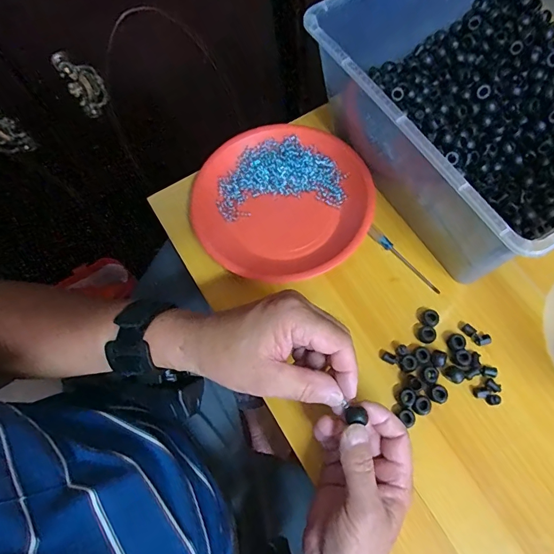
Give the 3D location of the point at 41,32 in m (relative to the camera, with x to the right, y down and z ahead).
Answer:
(-0.257, -0.266, 0.468)

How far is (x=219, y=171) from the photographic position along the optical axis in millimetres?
477

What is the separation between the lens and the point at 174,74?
0.608 metres

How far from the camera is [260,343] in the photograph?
28.2 cm

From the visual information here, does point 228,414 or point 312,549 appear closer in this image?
point 312,549

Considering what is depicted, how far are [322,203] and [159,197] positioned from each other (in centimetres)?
19.2

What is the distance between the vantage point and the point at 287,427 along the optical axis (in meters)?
0.375

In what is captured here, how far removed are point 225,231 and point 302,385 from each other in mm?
230

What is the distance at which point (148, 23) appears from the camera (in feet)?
1.743

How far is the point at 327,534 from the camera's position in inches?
11.31

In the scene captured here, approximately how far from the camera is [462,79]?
0.456 m

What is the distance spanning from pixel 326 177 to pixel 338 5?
0.162 metres

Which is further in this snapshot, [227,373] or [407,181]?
[407,181]

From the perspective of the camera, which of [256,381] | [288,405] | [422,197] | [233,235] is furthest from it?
[233,235]

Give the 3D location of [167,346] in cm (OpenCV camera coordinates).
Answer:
(-8.1, 5.2, 30.3)

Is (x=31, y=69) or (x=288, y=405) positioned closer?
(x=288, y=405)

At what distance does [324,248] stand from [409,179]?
0.117m

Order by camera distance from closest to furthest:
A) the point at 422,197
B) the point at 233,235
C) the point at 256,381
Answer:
the point at 256,381
the point at 422,197
the point at 233,235

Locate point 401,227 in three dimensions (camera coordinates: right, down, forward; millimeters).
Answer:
(145, -57, 464)

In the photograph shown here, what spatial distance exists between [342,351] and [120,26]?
48.2 centimetres

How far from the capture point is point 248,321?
0.287 m

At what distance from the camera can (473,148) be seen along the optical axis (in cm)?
44.0
